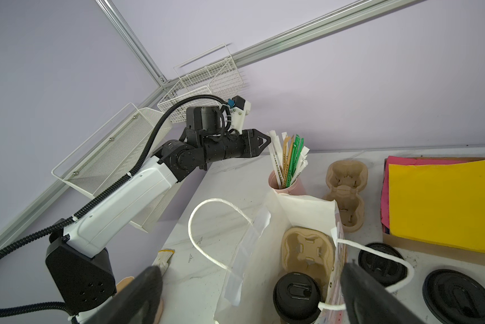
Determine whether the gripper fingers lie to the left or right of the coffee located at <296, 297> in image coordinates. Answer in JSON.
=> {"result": "left"}
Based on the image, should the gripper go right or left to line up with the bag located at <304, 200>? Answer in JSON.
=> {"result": "right"}
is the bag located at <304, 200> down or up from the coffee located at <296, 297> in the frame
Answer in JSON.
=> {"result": "up"}
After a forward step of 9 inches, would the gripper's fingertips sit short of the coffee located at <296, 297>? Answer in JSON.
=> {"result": false}
